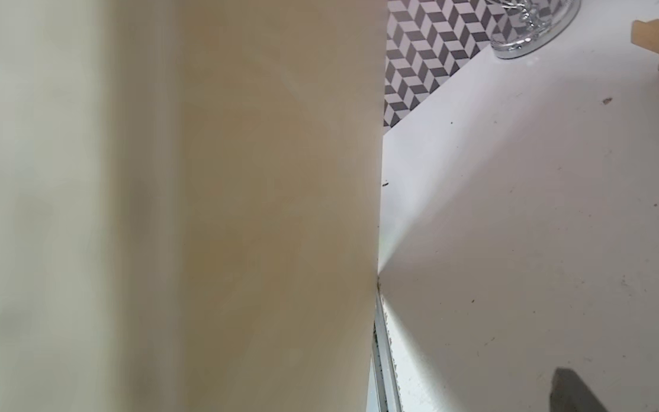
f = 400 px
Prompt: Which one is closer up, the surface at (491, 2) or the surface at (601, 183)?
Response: surface at (601, 183)

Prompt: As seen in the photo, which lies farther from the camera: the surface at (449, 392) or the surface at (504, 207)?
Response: surface at (504, 207)

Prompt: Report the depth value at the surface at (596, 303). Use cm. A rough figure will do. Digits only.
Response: 26

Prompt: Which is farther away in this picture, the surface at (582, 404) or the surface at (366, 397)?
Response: surface at (366, 397)

